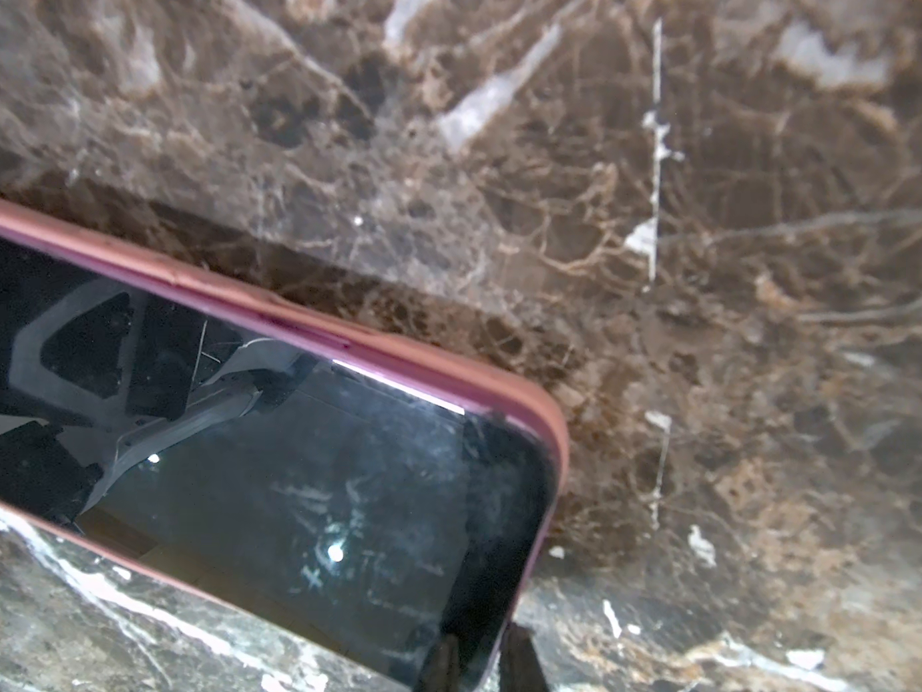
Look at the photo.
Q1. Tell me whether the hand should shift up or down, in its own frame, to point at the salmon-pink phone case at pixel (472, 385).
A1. You'd move up.

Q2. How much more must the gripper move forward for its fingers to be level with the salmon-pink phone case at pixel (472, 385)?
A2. About 1.1cm along the axis.

